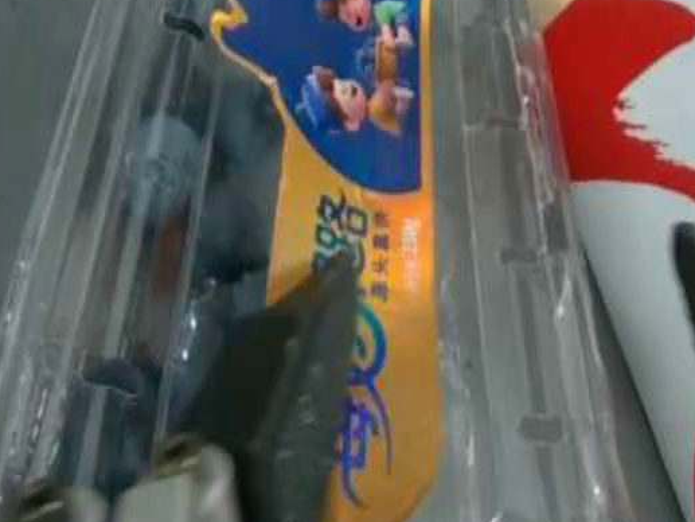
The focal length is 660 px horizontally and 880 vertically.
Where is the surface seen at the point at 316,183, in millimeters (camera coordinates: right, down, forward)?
(-6, -12, 135)

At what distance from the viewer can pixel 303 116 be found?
0.458 feet

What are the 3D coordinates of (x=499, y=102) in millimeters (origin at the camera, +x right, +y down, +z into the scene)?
(78, -60, 324)

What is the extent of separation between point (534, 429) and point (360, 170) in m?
0.127

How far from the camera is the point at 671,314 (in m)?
0.292

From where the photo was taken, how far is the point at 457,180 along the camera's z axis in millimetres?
261

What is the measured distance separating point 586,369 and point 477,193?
0.252ft

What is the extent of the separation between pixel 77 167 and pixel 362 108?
2.64 inches

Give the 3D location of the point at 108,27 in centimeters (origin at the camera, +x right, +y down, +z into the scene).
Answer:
(-6.1, -4.6, 18.2)

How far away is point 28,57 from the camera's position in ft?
0.544

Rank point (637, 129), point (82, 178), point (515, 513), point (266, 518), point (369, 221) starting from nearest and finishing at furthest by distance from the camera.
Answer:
point (266, 518) → point (369, 221) → point (82, 178) → point (515, 513) → point (637, 129)

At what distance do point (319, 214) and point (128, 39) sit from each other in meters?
0.078

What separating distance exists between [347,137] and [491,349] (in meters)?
0.113

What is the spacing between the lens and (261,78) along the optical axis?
0.143 meters

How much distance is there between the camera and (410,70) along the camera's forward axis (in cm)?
14.9

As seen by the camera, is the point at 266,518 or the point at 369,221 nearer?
the point at 266,518

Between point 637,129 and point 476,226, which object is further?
point 637,129

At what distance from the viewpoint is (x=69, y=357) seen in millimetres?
141

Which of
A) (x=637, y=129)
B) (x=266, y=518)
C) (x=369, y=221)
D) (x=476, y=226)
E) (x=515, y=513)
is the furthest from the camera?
(x=637, y=129)

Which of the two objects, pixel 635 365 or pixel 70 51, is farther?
pixel 635 365

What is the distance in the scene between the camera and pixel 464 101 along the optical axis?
0.297 m

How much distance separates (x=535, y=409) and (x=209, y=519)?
7.04 inches

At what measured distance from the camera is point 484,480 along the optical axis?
198 mm
